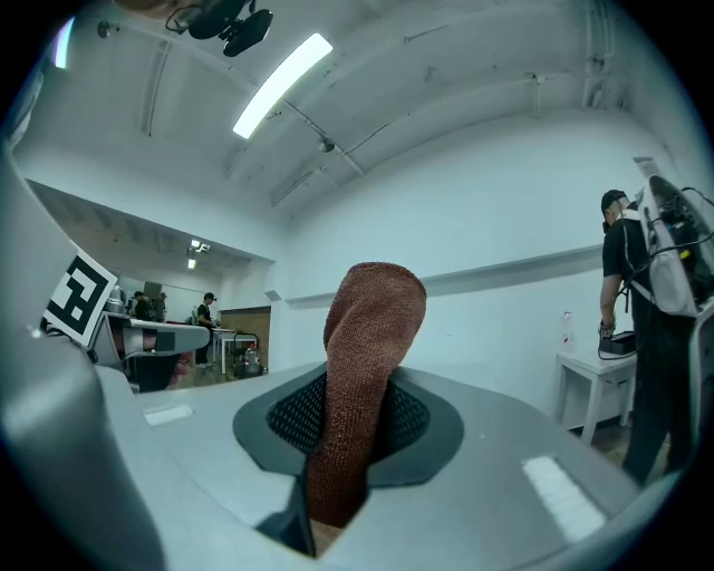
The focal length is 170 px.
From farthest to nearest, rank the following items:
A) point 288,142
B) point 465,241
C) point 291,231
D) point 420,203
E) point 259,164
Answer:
point 291,231 → point 259,164 → point 288,142 → point 420,203 → point 465,241

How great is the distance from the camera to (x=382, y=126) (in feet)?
4.37

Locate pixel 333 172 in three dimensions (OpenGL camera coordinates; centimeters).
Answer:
(-31.0, 143.1, -198.6)

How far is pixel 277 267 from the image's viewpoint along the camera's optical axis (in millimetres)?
2448

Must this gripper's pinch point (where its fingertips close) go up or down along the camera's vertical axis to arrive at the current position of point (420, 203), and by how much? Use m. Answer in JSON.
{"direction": "up", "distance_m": 0.773}

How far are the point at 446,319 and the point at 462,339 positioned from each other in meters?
0.20

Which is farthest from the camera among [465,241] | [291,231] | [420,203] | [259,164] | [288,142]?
[291,231]

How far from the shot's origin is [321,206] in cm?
235.7

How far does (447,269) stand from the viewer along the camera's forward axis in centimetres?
118.5

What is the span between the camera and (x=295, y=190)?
2.30 metres

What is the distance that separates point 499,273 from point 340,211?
1841mm

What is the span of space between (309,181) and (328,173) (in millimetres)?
341

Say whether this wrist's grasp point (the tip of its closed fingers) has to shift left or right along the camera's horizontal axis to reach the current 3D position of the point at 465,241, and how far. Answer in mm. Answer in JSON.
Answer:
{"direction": "right", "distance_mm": 840}

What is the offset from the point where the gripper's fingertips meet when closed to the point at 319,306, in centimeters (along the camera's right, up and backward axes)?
(-47.3, -27.9, -203.6)

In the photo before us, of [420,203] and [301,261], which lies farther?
[301,261]

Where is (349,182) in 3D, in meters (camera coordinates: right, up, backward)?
(-0.093, 1.348, -2.114)

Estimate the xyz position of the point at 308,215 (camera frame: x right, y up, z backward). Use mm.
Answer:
(-764, 1033, -2525)

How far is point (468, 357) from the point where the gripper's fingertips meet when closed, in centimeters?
139.6

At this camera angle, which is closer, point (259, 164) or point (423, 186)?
point (423, 186)

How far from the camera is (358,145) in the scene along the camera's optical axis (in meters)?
1.54

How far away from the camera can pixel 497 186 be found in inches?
40.67

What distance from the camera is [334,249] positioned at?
6.476ft

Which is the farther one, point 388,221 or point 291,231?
point 291,231

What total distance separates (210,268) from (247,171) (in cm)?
486.2

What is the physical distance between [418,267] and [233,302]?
489.3 cm

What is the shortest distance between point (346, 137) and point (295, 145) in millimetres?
684

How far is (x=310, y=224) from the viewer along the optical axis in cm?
241.7
